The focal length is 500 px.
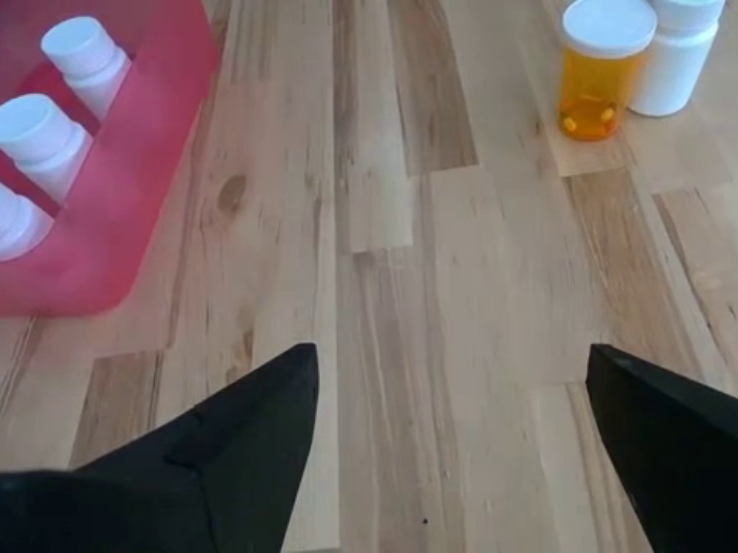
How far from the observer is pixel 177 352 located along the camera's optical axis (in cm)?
27.0

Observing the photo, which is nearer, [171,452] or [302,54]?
[171,452]

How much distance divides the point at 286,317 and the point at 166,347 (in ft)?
0.216

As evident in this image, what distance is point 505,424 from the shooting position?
0.707 feet

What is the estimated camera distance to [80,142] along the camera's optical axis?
0.953ft

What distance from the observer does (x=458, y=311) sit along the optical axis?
24.8 centimetres

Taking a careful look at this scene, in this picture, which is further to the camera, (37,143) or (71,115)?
(71,115)

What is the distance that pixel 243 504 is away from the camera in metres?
0.071

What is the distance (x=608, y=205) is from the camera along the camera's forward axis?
26.1 centimetres

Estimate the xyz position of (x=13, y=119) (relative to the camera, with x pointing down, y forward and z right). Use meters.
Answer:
(-0.083, 0.277, -0.186)

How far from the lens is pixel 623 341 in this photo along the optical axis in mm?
223

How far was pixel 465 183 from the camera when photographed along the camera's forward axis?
289 mm

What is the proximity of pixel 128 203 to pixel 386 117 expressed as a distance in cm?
16.5

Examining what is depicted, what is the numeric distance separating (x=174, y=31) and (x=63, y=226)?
170mm

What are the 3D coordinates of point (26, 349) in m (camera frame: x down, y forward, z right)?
(0.041, 0.291, -0.189)

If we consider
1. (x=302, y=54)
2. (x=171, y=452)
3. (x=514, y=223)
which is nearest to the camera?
(x=171, y=452)

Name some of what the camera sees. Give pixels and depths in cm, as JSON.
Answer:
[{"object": "white cap", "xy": [609, 23], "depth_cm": 23.9}]

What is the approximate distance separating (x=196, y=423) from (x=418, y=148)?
0.871ft
